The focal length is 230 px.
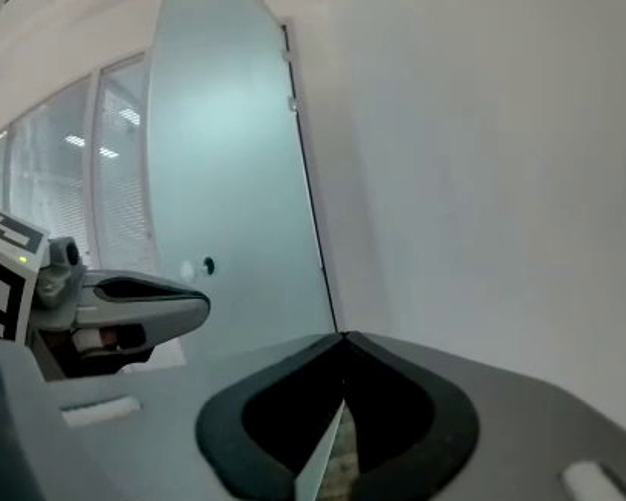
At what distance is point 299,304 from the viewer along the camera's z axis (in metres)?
0.892

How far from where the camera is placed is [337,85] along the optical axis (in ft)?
3.173

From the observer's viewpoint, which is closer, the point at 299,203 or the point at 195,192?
the point at 195,192

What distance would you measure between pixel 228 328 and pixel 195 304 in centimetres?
40.7

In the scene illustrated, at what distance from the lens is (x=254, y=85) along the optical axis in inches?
28.73

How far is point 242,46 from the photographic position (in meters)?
0.655

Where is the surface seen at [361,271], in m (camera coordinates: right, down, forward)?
(0.232, 0.105, 1.093)

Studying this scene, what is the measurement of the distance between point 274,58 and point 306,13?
1.503ft

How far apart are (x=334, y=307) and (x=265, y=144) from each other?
80.0 centimetres

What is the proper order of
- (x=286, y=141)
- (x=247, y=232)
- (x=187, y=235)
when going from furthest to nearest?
(x=286, y=141) → (x=247, y=232) → (x=187, y=235)

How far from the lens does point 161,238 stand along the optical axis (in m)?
0.406

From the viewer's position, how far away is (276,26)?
89.9 centimetres

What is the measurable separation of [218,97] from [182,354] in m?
0.637

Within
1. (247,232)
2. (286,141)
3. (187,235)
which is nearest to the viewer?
(187,235)

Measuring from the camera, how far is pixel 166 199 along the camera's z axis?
41.6cm

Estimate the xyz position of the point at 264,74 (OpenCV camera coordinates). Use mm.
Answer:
(-226, -709, 792)

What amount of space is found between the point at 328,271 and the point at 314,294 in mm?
152

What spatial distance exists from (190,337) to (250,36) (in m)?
1.050

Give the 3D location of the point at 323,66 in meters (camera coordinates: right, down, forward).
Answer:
(0.026, -0.931, 0.965)

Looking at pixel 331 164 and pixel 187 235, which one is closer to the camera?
pixel 187 235

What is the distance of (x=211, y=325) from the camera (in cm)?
49.8

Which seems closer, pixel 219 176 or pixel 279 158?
pixel 219 176

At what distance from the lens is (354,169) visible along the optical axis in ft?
3.346
